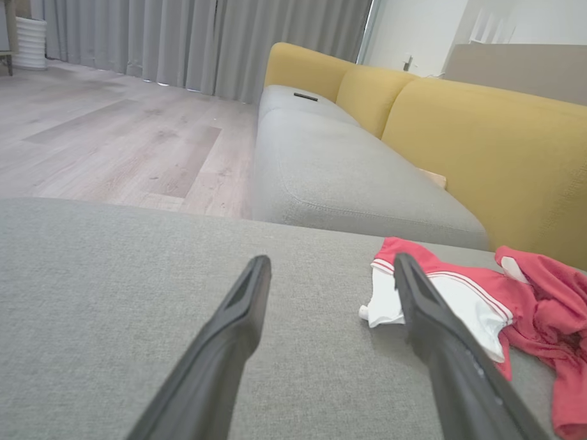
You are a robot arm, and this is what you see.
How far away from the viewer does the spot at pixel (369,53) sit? about 308.1 centimeters
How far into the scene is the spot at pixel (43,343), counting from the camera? about 21.2 centimeters
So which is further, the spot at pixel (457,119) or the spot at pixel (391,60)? the spot at pixel (391,60)
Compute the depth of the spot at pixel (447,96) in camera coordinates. about 114.1 centimeters
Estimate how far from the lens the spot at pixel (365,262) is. about 37.9 centimeters
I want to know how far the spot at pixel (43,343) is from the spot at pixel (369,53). about 347.4 centimeters
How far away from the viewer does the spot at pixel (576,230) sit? about 64.3 centimeters
